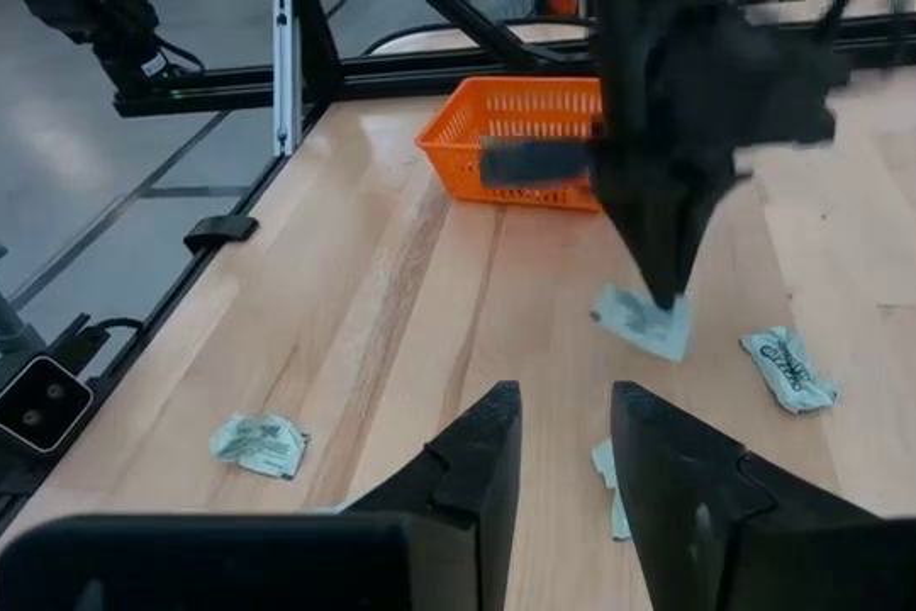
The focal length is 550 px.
sideways move needed to align with the orange tray seen at (x=504, y=107) (centimetres)? Round it. Spell it out.
Left: two centimetres.
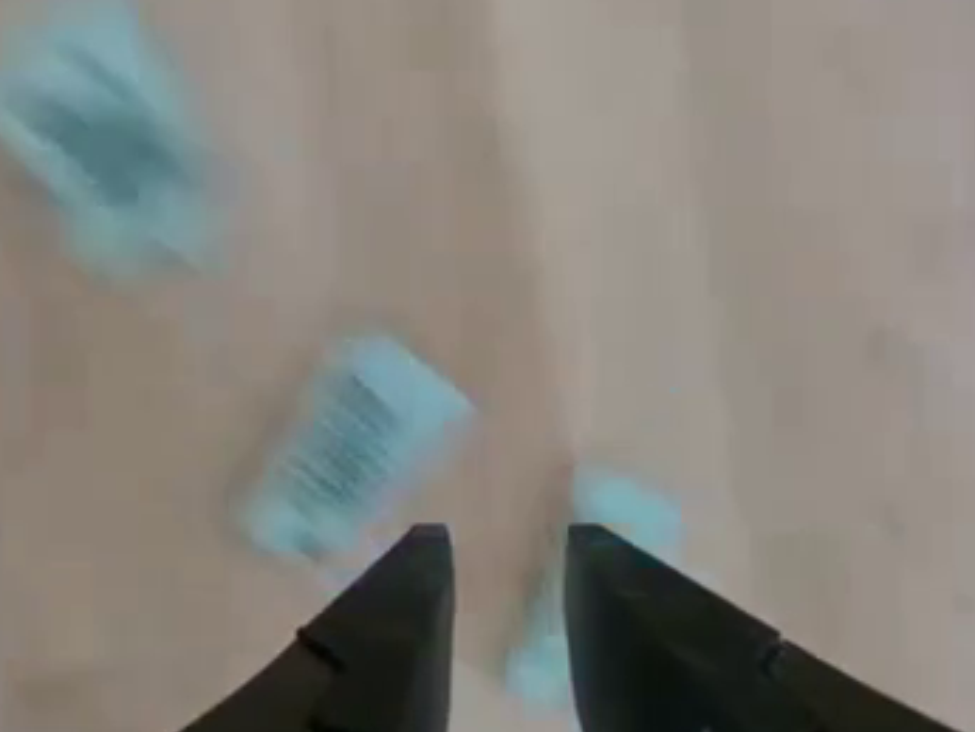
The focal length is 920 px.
sideways move needed to align with the pale green paper packet seen at (x=80, y=103) (centimetres)? Round it. Spell it out.
Left: eight centimetres.
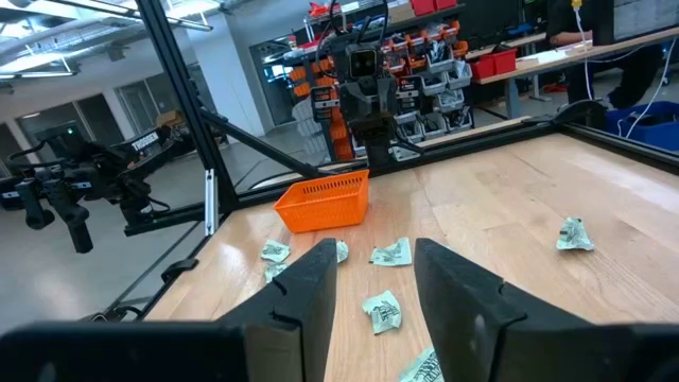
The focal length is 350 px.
sideways move needed to align with the orange tray seen at (x=324, y=203) (centimetres)? Round it. Spell it out.
Left: four centimetres.
